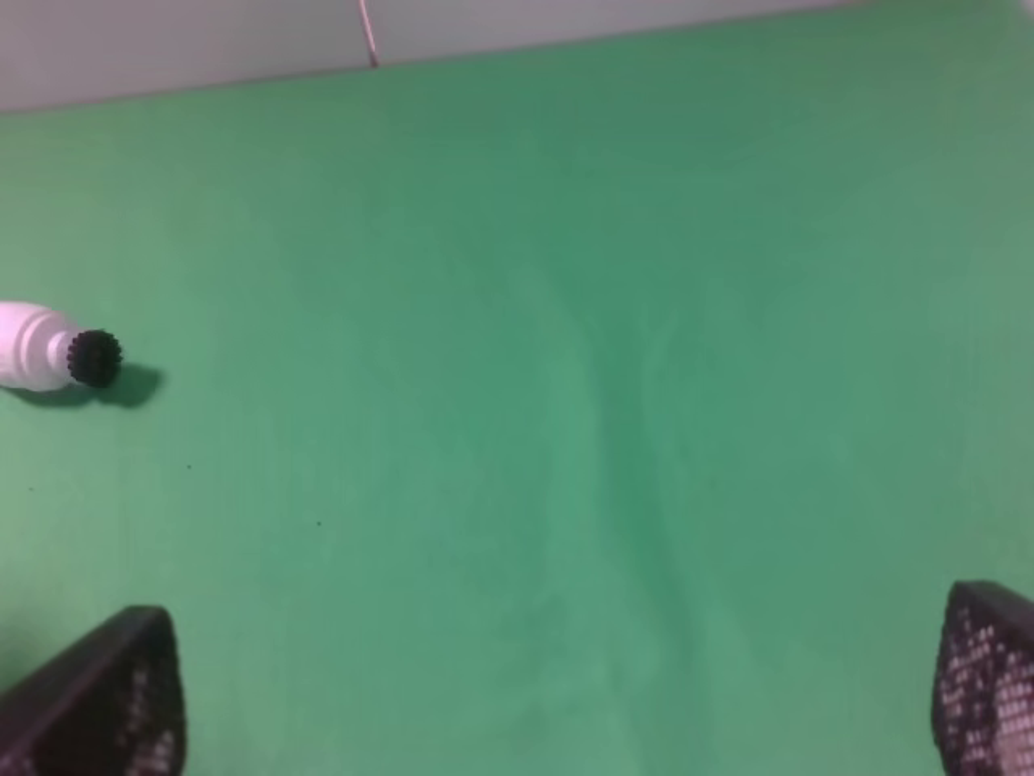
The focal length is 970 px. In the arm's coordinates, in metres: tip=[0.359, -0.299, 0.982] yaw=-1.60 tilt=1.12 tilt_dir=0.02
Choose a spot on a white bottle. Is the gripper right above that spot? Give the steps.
White bottle: at (41, 348)
Spot straight below the gripper: below the picture
Error right in the picture ~ -0.244 m
Error up in the picture ~ 0.260 m
Picture right, in the arm's axes = (cos(yaw), sin(yaw)) = (cos(-1.60), sin(-1.60)) = (-0.029, -1.000)
Picture up, in the arm's axes = (-sin(yaw), cos(yaw)) = (1.000, -0.029)
Move = error right * picture right + error up * picture up = -0.244 * (-0.029, -1.000) + 0.260 * (1.000, -0.029) = (0.267, 0.236) m
Target = tip + move = (0.359, -0.299) + (0.267, 0.236) = (0.626, -0.063) m
Distance to move = sqrt(0.267**2 + 0.236**2) = 0.356 m
Lined up (within 0.02 m)? 0.356 >= 0.02, so no
